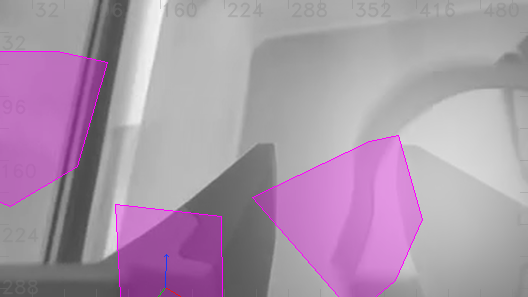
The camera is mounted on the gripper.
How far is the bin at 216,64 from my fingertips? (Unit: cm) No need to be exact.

Distance is 19 centimetres.

